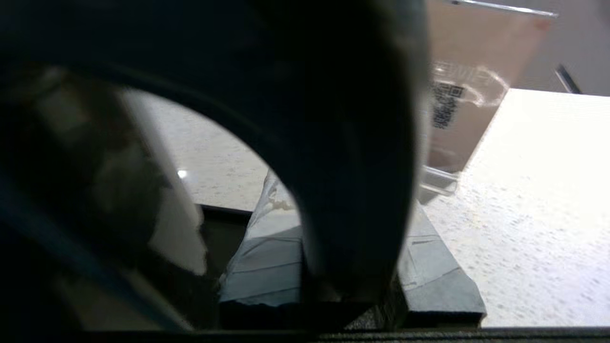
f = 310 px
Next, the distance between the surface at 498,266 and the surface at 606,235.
10.3cm.

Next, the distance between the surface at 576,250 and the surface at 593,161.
12.2cm.

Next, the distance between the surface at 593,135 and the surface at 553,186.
10.9cm.

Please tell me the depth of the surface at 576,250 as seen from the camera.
23.5cm.

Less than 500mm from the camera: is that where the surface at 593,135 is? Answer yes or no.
Yes.

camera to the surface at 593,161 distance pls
29.9cm.

